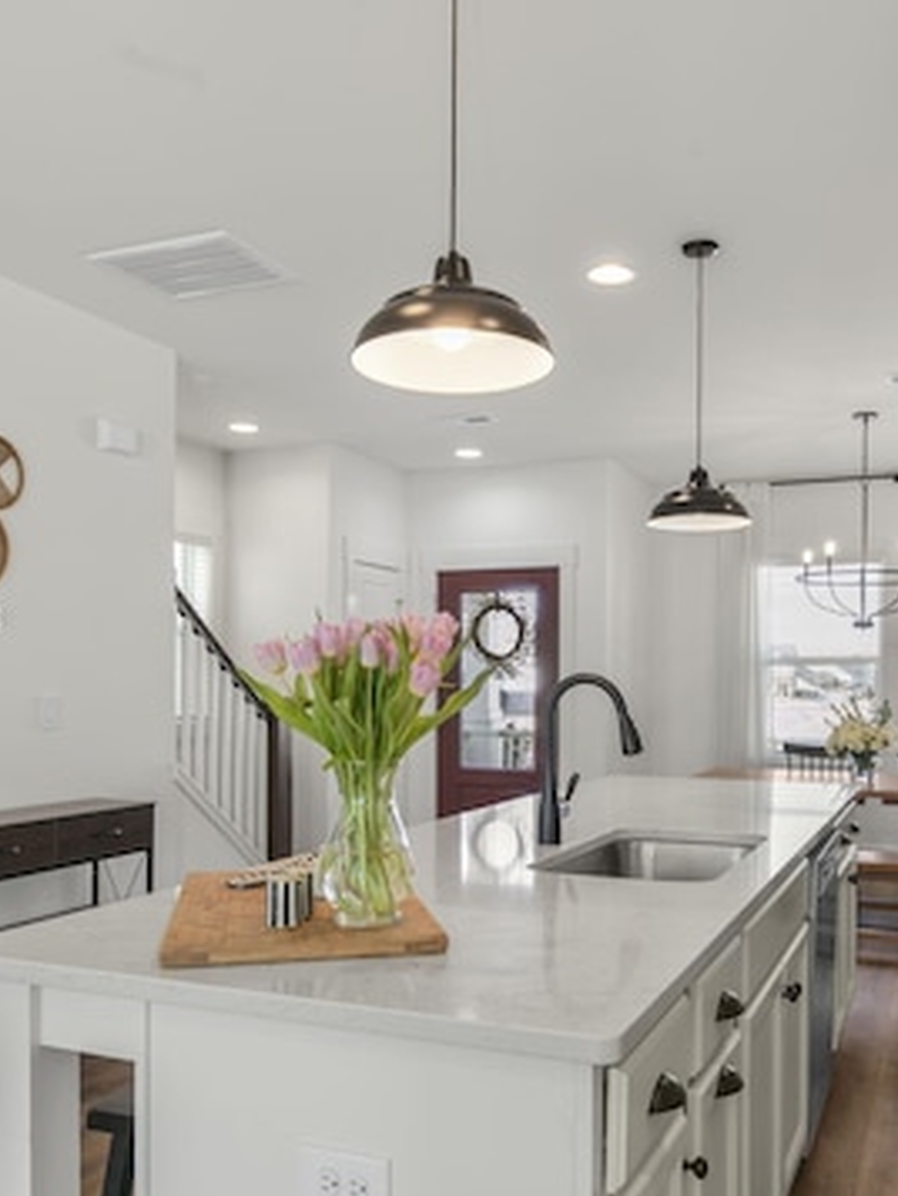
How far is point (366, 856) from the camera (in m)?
1.728
